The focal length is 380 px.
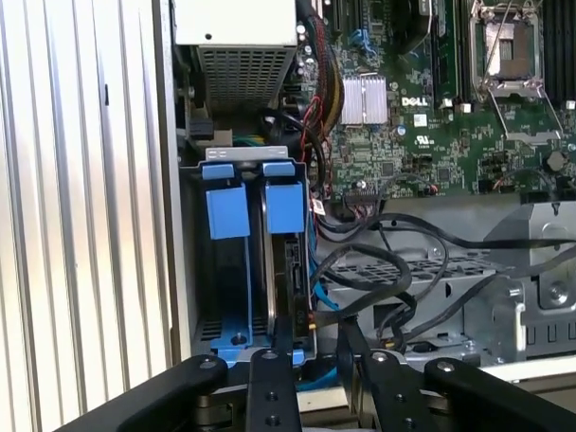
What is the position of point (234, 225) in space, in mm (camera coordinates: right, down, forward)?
(-28, 5, 199)

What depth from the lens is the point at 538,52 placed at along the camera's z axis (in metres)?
0.38

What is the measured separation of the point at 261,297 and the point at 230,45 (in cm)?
14.3

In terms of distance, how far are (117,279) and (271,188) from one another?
20.5 cm

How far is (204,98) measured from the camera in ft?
0.76

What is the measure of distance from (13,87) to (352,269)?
0.34 metres

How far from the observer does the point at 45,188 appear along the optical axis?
1.049 ft

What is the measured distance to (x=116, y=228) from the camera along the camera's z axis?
0.33 m

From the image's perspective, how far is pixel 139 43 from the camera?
13.27 inches

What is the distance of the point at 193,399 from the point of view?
9.8 cm

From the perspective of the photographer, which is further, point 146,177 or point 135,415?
point 146,177

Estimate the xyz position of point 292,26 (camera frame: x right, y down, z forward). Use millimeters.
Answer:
(2, -99, 194)

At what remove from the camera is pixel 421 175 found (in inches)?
14.40

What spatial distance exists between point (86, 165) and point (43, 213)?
0.181ft

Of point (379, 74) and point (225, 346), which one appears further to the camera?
point (379, 74)

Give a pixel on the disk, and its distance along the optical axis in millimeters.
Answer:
(271, 269), 210 millimeters

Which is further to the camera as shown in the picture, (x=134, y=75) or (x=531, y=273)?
(x=134, y=75)

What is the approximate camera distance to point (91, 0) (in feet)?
1.08
